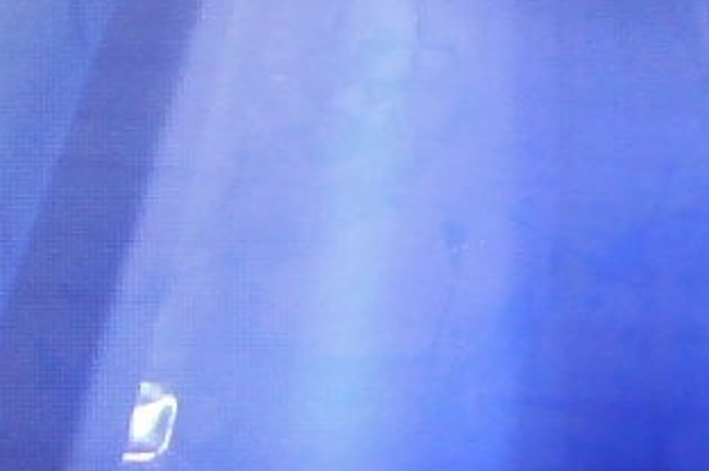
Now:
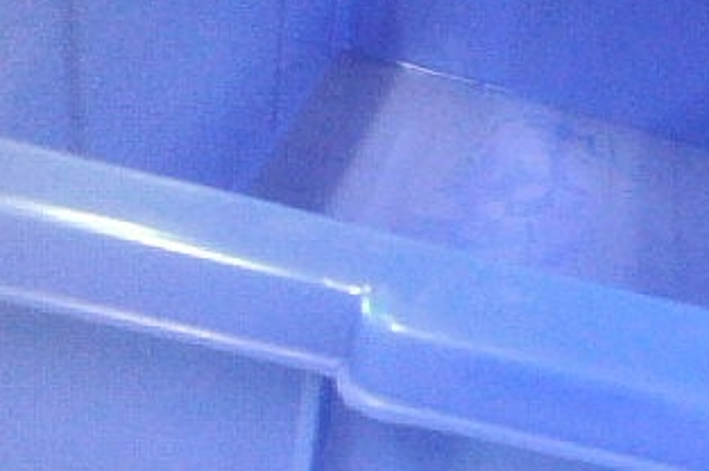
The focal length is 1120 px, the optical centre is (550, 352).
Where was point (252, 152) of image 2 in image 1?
[61, 93]
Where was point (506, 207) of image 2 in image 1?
[365, 89]
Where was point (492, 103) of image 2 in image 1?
out of view
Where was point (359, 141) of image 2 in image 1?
[189, 29]
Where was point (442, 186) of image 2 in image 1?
[290, 75]
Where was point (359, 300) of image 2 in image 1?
out of view
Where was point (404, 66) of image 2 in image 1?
out of view
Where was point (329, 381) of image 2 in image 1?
out of view
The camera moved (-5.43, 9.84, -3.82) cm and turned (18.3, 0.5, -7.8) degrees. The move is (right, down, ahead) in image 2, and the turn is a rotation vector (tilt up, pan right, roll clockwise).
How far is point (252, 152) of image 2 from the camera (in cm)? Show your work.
Same point in image 1: (61, 93)
Lens distortion: small
Corrected for the turn = (61, 93) rotated by (-18.3, -0.5, 7.8) degrees = (79, 391)
Disparity in y = 391 - 152 = 239 px
Pixels from centre = 391 - 352 = 39 px
Depth = (focal length * move down - pixels from centre * move ahead) / disparity = (1120 * 9.84 - 39 * (-3.82)) / 239 = (11020.8 - (-148.98)) / 239 = 11169.78 / 239 = 46.7 cm
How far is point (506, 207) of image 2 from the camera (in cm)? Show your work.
Same point in image 1: (365, 89)
Lens distortion: small
Corrected for the turn = (365, 89) rotated by (-18.3, -0.5, 7.8) degrees = (372, 428)
Disparity in y = 428 - 207 = 221 px
Pixels from centre = 428 - 352 = 76 px
Depth = (focal length * move down - pixels from centre * move ahead) / disparity = (1120 * 9.84 - 76 * (-3.82)) / 221 = (11020.8 - (-290.32)) / 221 = 11311.12 / 221 = 51.2 cm
